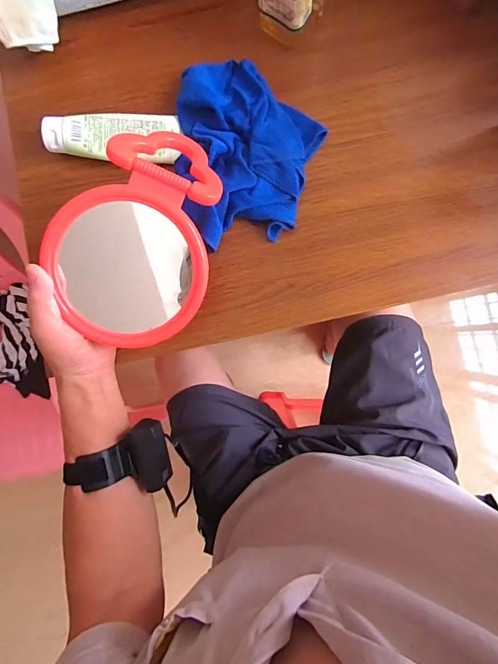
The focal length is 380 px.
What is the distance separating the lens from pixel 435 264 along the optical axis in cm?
40.9

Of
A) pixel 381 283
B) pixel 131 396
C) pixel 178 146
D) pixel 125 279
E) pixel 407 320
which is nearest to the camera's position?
pixel 178 146

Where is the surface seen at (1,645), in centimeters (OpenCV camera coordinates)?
(-83.8, 105.8, 137.6)

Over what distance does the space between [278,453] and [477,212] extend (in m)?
0.44

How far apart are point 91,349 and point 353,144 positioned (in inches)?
14.27

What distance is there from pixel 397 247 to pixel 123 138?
0.30m

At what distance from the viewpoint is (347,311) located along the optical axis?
16.55 inches

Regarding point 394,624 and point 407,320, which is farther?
point 407,320

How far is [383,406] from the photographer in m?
0.56

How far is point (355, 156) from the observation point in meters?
0.42

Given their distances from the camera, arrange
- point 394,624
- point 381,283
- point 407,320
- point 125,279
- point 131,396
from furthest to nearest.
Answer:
point 131,396, point 407,320, point 125,279, point 381,283, point 394,624

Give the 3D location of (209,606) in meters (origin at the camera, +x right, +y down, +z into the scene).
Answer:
(-0.028, 0.197, 0.288)

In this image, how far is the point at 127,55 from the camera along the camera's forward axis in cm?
44.6

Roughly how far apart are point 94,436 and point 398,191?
0.42 meters

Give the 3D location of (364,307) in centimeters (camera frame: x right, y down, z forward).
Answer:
(12.8, -2.8, 41.8)

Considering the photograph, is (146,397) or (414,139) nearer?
(414,139)

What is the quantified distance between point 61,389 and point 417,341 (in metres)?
0.51

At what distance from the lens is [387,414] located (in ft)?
1.84

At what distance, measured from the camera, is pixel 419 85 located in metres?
0.42

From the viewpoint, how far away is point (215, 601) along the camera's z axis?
29.3cm

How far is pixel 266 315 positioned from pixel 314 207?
134 millimetres

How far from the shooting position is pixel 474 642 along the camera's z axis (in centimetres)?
19.0

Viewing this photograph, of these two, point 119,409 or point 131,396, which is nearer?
point 119,409
